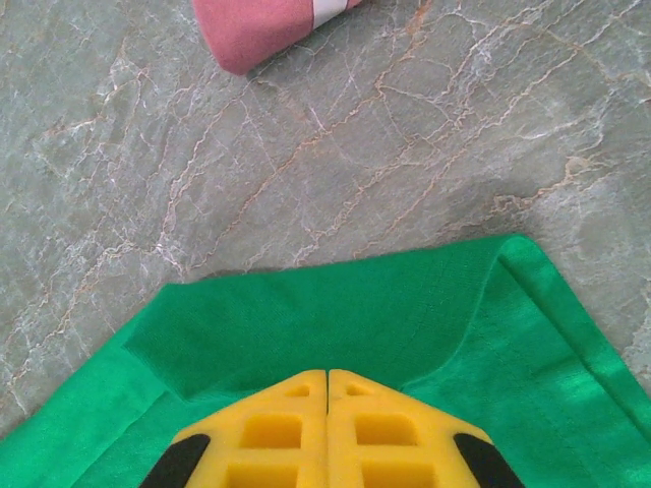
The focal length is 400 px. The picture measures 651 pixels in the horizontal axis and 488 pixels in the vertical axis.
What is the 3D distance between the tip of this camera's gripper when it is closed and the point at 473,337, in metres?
0.062

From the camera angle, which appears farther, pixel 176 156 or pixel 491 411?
pixel 176 156

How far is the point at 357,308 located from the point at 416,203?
44mm

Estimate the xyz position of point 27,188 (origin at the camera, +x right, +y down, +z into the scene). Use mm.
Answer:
(-164, -28, 213)

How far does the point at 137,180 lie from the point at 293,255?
0.087 m

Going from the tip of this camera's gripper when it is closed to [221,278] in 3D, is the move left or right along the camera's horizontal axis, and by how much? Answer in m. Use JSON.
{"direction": "left", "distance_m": 0.046}

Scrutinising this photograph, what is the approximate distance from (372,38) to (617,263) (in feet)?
0.357

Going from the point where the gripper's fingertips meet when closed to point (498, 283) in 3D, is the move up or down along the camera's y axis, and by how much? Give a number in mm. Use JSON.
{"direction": "up", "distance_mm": 21}

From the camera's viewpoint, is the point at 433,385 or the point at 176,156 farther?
the point at 176,156

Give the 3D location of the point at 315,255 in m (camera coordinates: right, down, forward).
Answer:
(-0.005, 0.006, 0.154)

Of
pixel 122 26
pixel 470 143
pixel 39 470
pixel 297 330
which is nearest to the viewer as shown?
pixel 470 143

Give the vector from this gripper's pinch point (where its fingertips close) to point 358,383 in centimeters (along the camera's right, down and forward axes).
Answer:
(0.6, -0.5, -1.1)

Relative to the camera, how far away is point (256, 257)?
164 millimetres

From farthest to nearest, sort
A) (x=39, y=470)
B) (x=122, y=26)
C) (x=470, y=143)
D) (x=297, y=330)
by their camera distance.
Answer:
(x=39, y=470) > (x=122, y=26) > (x=297, y=330) > (x=470, y=143)

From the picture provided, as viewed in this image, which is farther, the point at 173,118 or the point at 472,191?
the point at 173,118

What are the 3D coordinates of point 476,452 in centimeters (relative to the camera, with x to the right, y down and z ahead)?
(2.2, 3.2, 5.9)

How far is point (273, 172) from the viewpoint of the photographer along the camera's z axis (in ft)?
0.521

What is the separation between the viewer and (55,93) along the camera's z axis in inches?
7.91

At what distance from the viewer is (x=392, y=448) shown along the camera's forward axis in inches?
2.36

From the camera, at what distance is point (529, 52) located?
0.123 metres

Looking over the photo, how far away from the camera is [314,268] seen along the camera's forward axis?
0.154 meters

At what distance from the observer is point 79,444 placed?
0.673 ft

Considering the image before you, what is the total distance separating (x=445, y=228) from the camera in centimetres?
13.6

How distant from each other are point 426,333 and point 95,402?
17.2 cm

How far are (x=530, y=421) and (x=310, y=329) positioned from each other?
0.081 meters

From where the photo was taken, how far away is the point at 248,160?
0.533 ft

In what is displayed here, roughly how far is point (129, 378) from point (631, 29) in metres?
0.237
